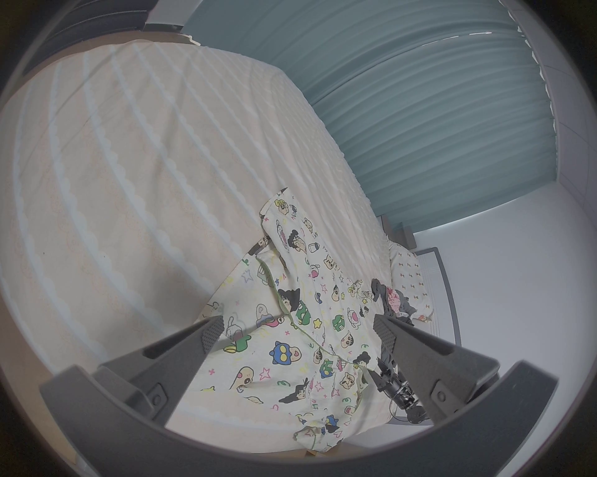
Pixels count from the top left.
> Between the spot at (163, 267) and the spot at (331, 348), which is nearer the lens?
The spot at (163, 267).
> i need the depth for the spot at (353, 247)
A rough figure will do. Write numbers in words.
Twenty-five inches.
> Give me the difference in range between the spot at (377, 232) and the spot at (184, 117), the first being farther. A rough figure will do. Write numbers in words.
Thirty-six inches.
